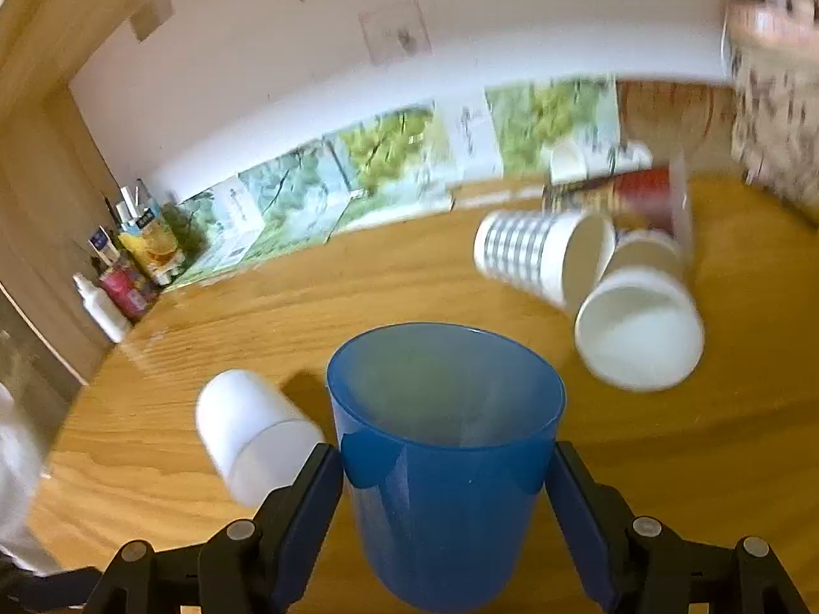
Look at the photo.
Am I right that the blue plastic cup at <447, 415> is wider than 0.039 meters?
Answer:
yes
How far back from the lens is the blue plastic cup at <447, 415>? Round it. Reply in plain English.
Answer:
Relative to the camera, the blue plastic cup at <447, 415> sits at a depth of 0.10 meters.
